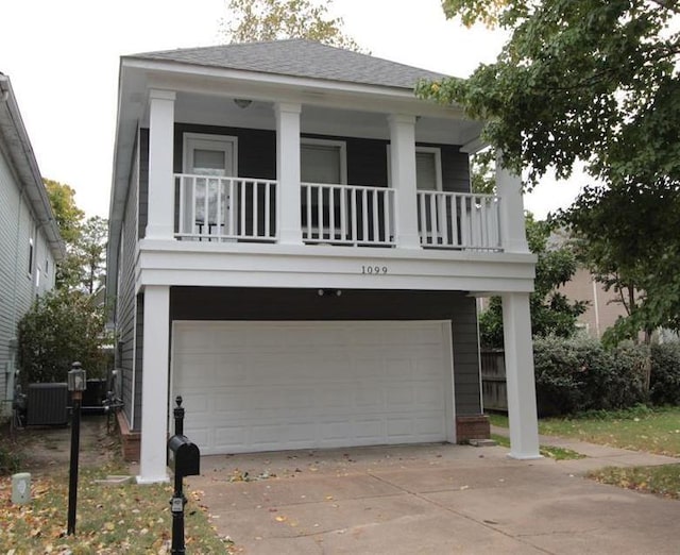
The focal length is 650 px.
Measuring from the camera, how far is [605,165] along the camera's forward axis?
7.72 meters

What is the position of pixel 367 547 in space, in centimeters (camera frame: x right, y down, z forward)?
(22, 223, 534)

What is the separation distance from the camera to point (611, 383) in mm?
15086

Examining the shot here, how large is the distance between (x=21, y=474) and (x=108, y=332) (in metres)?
13.7

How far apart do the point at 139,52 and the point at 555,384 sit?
10847mm

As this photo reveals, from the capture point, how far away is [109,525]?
5816mm

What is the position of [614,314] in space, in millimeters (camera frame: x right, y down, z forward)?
(12301, 1642, 28922)

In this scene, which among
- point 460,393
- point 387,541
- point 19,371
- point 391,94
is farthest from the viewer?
point 19,371

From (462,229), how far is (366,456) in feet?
12.6

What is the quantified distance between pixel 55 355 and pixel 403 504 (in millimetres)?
12490

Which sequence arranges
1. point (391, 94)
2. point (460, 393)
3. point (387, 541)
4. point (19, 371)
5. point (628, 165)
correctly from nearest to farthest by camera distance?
point (387, 541), point (628, 165), point (391, 94), point (460, 393), point (19, 371)

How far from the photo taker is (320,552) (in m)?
5.23

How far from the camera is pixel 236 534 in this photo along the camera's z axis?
18.9 ft

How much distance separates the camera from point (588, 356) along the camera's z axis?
14812mm

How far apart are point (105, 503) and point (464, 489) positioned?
13.1ft

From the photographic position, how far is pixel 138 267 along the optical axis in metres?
8.64

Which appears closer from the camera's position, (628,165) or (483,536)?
(483,536)

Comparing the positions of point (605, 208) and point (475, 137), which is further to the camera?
point (475, 137)

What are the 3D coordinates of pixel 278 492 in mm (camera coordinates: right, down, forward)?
(-708, 2495, 7488)

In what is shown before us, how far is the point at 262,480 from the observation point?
8281 millimetres

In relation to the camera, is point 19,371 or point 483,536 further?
point 19,371

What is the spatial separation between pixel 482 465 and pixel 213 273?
461cm

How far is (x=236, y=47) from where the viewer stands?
10438mm
